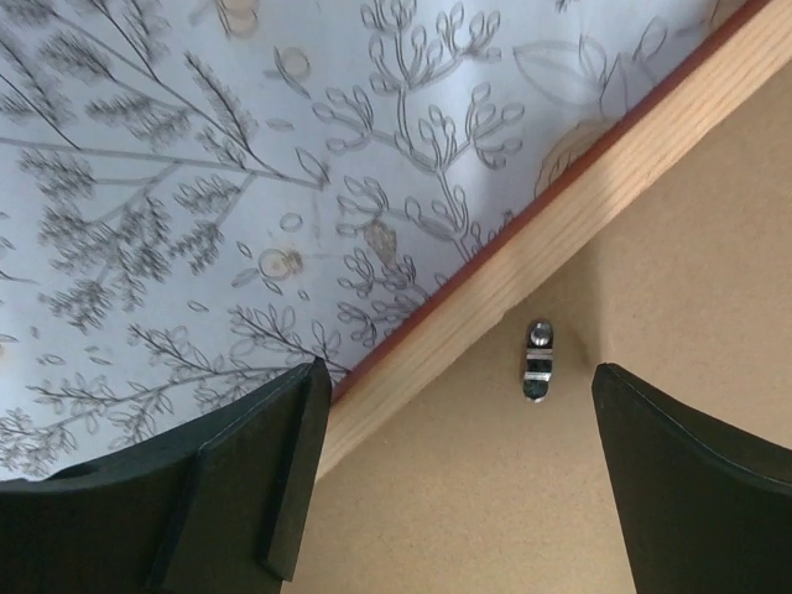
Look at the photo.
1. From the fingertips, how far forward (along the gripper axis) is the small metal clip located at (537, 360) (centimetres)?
around 0.6cm
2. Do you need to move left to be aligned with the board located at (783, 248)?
no
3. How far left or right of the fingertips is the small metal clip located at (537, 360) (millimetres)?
22mm to the right
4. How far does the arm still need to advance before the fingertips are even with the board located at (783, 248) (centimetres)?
around 2.6cm
